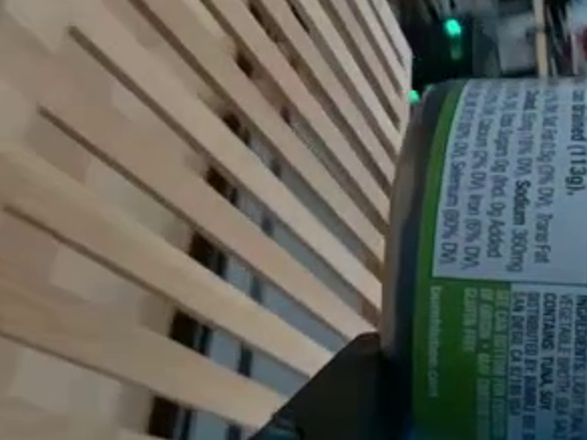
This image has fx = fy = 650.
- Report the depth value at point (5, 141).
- About 17.7 cm
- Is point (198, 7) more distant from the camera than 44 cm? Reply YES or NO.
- NO
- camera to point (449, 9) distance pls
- About 353.3 cm
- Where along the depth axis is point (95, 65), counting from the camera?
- About 21.0 cm
